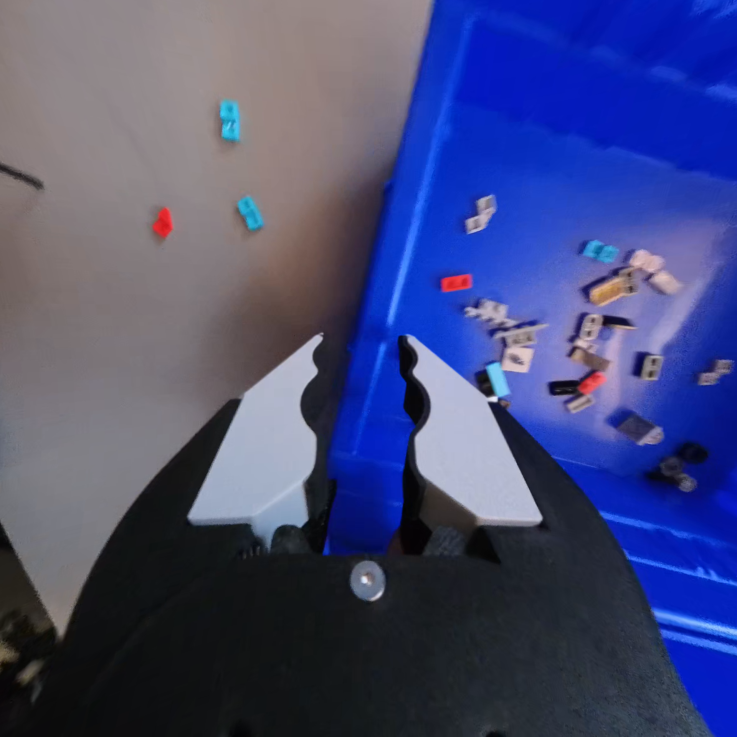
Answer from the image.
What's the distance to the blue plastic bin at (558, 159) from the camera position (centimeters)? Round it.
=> approximately 17 centimeters
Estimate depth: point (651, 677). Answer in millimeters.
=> approximately 45 millimeters
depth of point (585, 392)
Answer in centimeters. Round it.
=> approximately 20 centimeters
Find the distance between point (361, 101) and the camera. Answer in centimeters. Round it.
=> approximately 17 centimeters
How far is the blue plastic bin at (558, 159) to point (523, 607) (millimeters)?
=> approximately 205 millimeters
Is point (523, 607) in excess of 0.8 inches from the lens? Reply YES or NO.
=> YES
